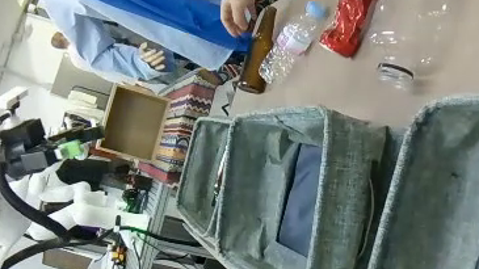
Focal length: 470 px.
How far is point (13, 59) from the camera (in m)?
5.254
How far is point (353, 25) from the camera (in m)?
0.646
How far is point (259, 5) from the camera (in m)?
1.244
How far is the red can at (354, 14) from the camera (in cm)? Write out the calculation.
Real size ≈ 4.7 cm
Opposite edges: (338, 7), (368, 20)
Size in the image = √((368 - 338)² + (20 - 7)²) = 33 px
Distance = focal length · real size / size in the image = 470 · 4.7 / 33 = 66.9 cm
